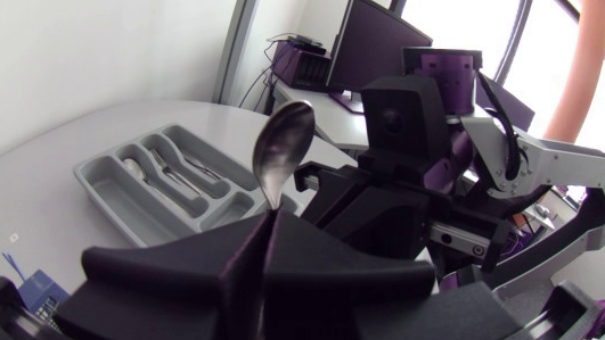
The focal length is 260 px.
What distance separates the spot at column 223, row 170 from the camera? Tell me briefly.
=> The camera is separated from the spot at column 223, row 170 by 0.538 m.
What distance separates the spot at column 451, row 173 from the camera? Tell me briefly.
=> The camera is separated from the spot at column 451, row 173 by 0.163 m.
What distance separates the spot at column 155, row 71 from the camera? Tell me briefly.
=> The camera is separated from the spot at column 155, row 71 by 0.751 m.
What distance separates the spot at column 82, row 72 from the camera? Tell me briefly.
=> The camera is separated from the spot at column 82, row 72 by 0.464 m.
